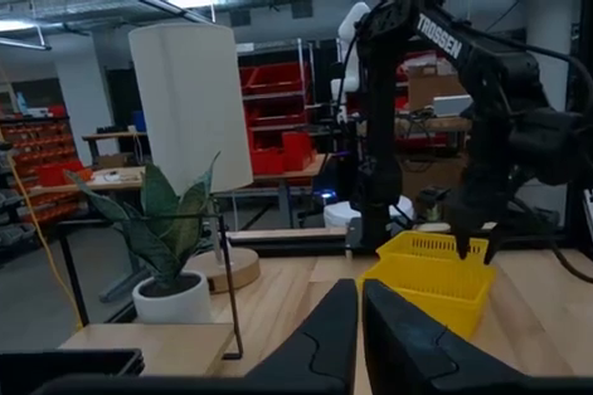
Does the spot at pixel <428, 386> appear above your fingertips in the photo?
no

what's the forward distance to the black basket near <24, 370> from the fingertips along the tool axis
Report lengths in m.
around 0.181 meters

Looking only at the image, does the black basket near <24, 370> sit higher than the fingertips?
no

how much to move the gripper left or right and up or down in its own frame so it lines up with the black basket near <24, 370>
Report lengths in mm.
left by 266 millimeters, down by 172 millimeters

